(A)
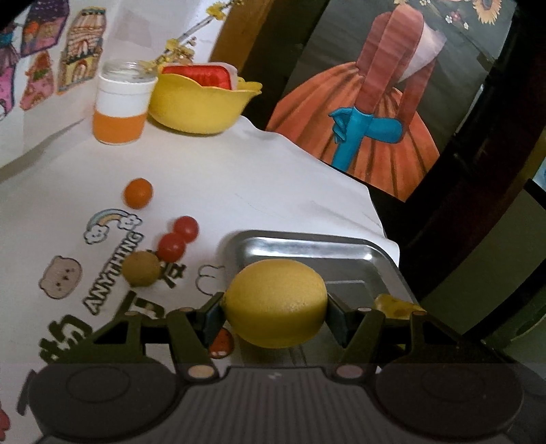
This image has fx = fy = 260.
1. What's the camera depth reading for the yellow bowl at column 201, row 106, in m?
0.319
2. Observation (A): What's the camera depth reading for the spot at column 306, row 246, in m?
0.265
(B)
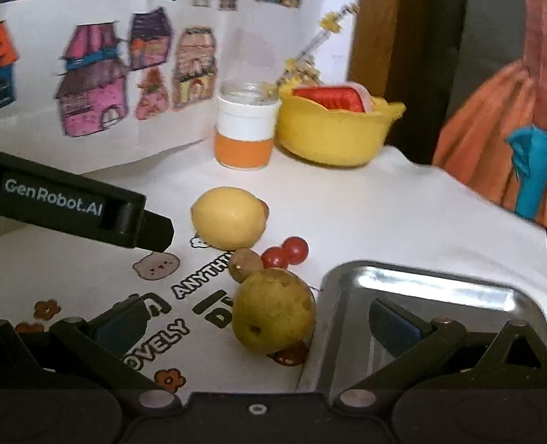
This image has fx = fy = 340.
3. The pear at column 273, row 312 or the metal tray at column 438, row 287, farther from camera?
metal tray
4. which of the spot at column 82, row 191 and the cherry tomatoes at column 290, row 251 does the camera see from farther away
cherry tomatoes at column 290, row 251
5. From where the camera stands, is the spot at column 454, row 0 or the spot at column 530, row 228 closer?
spot at column 530, row 228
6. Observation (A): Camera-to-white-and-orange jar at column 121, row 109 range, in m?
0.244
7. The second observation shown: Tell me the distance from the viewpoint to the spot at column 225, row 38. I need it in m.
0.407
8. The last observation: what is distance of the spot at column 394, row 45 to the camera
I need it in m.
0.536
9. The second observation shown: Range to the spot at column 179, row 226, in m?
0.325
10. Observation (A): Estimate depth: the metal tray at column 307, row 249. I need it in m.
0.266
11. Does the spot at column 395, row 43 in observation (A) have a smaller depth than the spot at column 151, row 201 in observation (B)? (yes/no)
no
